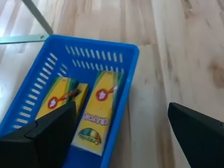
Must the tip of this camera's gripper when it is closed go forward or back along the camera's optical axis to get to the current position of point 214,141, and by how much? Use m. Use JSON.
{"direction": "back", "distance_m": 0.042}

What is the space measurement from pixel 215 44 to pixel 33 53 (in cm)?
27.8

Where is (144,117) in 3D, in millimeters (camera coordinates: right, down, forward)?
(39, 40, 178)

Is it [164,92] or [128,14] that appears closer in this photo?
[164,92]

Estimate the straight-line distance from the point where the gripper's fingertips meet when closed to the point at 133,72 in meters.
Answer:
0.049

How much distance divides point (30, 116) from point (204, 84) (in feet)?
0.676

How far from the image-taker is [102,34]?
0.801 ft

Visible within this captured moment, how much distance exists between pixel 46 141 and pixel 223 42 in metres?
0.233

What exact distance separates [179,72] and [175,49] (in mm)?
36

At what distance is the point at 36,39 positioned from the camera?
26.8 cm

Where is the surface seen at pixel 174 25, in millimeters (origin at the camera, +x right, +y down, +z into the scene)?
(92, -85, 224)

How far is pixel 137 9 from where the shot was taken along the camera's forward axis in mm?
252

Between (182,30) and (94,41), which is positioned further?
(182,30)

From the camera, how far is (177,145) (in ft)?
0.526

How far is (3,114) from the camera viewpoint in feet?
0.712

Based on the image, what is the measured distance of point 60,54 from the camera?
0.618 ft

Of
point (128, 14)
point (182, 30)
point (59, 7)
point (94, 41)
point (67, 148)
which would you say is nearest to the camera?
point (67, 148)

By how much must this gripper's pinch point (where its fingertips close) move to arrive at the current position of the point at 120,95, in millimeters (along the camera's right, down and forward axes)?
(2, -7, 67)

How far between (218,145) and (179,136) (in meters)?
0.030

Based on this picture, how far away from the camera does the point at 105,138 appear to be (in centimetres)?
15.7

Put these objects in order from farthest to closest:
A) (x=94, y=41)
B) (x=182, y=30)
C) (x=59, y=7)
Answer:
(x=59, y=7) → (x=182, y=30) → (x=94, y=41)

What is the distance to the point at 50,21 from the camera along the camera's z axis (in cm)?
28.3

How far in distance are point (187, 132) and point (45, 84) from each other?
15.8cm

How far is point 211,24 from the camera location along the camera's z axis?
21.3 centimetres

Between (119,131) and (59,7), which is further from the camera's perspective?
(59,7)

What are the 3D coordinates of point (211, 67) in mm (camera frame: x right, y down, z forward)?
(123, -20, 188)

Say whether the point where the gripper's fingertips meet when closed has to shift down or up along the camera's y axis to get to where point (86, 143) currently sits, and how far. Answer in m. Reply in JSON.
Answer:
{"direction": "down", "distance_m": 0.044}
